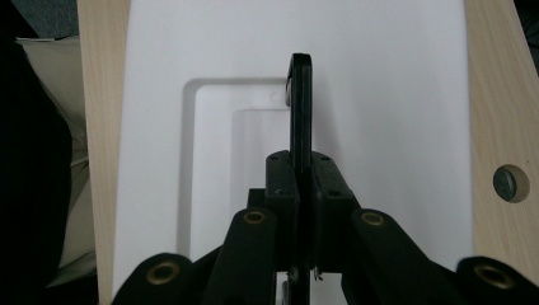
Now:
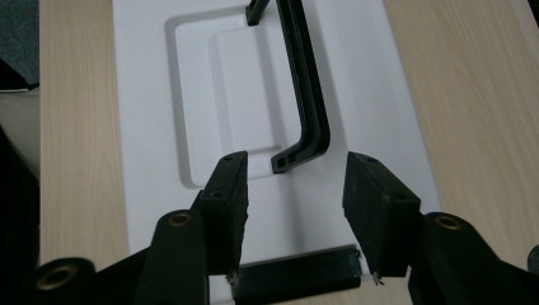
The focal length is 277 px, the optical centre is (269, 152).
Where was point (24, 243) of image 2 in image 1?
[62, 175]
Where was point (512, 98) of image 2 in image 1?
[488, 50]
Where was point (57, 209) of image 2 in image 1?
[102, 134]
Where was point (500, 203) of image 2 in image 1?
[475, 134]
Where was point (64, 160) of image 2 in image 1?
[106, 93]
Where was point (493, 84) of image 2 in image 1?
[473, 38]
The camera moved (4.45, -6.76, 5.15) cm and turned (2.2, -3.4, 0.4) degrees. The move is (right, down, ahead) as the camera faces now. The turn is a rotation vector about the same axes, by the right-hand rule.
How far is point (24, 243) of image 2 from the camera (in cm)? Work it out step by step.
In image 1: (62, 175)
Lens distortion: small
Without the rotation = (62, 175) rotated by (-2.2, 3.4, -0.4) degrees = (86, 186)
Shift in x = 86 - 24 = 62 px
Pixels from centre = 86 - 269 = -183 px
Depth = (focal length · move right - pixels from centre · move ahead) / shift = (277 · 4.45 - (-183) · 5.15) / 62 = (1232.65 - (-942.45)) / 62 = 2175.1 / 62 = 35.1 cm
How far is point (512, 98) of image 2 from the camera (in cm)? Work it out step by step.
In image 1: (488, 50)
Lens distortion: small
Without the rotation = (488, 50) rotated by (-2.2, 3.4, -0.4) degrees = (512, 55)
Shift in y = 55 - 98 = -43 px
Pixels from centre = 55 - 152 = -97 px
Depth = (focal length · move down - pixels from centre · move ahead) / shift = (277 · (-6.76) - (-97) · 5.15) / (-43) = (-1872.52 - (-499.55)) / (-43) = -1372.97 / (-43) = 31.9 cm
